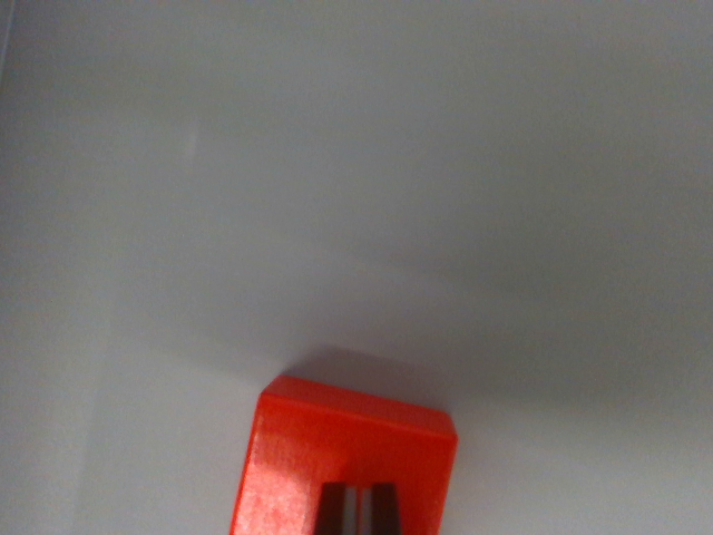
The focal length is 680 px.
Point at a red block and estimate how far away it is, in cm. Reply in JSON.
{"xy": [318, 434], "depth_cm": 14.6}
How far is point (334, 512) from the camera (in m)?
0.13
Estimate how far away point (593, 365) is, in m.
0.16
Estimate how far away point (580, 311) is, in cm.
16.1
